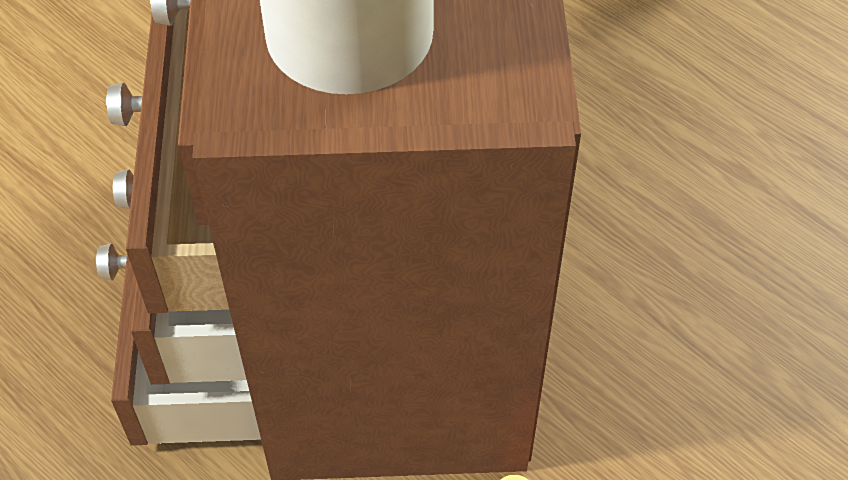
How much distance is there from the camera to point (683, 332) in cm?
99.4

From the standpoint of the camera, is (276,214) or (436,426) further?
(436,426)

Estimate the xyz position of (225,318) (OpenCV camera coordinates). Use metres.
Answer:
(-0.134, 0.053, 0.877)

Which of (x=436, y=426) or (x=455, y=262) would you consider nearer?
(x=455, y=262)

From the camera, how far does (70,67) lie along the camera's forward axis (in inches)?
45.20

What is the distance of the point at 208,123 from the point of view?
2.068ft

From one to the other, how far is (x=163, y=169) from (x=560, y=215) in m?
0.245

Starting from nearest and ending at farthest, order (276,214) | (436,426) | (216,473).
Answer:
(276,214), (436,426), (216,473)

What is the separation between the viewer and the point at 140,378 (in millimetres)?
889

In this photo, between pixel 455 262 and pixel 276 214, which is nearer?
pixel 276 214

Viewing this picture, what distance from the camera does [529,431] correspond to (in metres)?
0.876

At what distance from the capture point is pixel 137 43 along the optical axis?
1164mm

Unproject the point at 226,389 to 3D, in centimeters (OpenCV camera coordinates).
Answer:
(-14.4, 10.9, 94.7)

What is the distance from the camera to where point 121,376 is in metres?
0.875

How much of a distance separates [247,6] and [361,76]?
8.6 cm

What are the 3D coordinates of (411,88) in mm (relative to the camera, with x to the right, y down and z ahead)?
(-6, -75, 642)

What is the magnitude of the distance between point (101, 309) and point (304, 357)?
11.37 inches

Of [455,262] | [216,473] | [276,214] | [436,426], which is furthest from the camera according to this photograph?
[216,473]

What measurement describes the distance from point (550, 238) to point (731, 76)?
1.699ft

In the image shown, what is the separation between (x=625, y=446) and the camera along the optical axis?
940 millimetres

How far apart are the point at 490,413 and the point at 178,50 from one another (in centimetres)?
30.8

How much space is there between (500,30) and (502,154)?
7.7 cm

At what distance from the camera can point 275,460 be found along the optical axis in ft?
2.947
